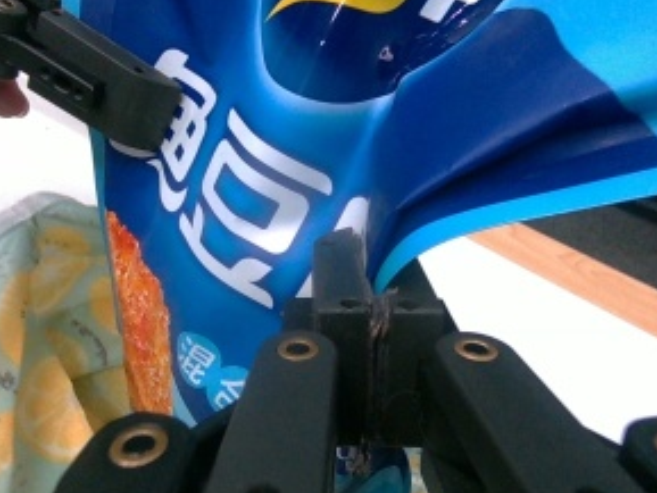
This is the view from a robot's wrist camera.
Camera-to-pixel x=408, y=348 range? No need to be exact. 81 mm.
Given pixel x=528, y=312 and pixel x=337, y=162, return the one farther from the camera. Pixel x=528, y=312.
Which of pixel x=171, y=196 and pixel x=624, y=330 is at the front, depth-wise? Pixel x=171, y=196.
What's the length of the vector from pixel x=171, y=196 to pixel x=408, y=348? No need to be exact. 89 mm.
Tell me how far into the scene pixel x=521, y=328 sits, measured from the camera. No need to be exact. 350 mm.
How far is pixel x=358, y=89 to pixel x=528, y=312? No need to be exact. 304 mm.
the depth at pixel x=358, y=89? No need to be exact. 104 mm.
